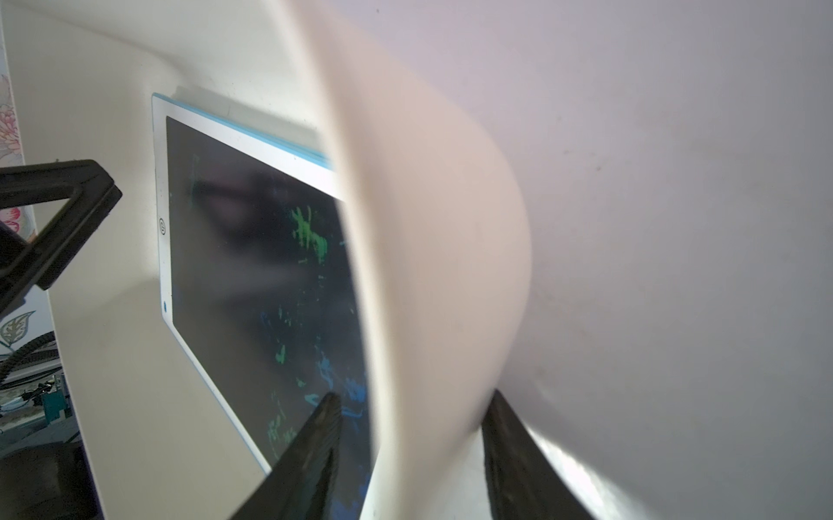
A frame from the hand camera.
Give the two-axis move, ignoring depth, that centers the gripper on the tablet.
left: 64 mm, then up: 46 mm
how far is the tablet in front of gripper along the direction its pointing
72 mm
